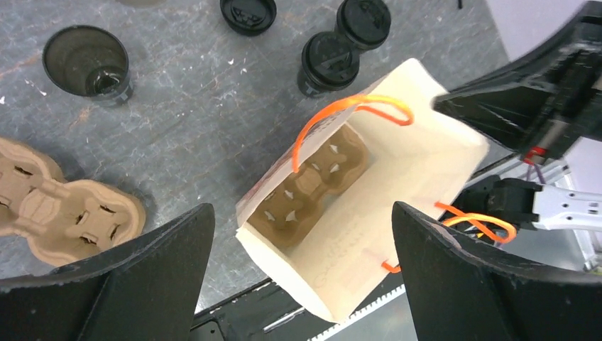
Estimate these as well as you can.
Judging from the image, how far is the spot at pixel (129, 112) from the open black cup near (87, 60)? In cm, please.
8.4 centimetres.

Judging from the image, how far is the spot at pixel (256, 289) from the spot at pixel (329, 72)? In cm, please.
34.9 centimetres.

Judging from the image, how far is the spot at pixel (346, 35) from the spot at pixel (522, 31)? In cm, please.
48.7 centimetres.

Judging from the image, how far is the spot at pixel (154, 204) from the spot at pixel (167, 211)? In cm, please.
2.2 centimetres.

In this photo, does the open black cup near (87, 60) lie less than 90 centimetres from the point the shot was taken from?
Yes.

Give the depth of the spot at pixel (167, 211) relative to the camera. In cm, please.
45.9 centimetres.

